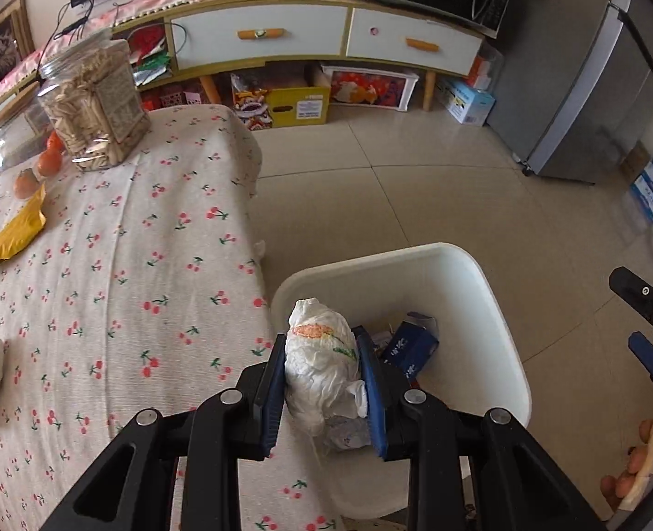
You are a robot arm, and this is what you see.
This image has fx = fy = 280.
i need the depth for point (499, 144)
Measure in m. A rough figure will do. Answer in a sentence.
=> The depth is 0.93 meters.
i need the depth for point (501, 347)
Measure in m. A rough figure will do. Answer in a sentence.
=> The depth is 0.25 meters.
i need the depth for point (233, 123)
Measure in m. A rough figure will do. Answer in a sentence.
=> The depth is 0.31 meters.
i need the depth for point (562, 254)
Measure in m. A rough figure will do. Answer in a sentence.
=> The depth is 0.68 meters.
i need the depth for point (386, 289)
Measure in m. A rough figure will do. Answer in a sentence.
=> The depth is 0.32 meters.
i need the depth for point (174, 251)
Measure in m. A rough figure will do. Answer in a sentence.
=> The depth is 0.19 meters.
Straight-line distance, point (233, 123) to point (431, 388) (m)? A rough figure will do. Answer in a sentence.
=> They're about 0.47 meters apart.
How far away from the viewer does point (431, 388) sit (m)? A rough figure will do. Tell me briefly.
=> Around 0.39 meters.
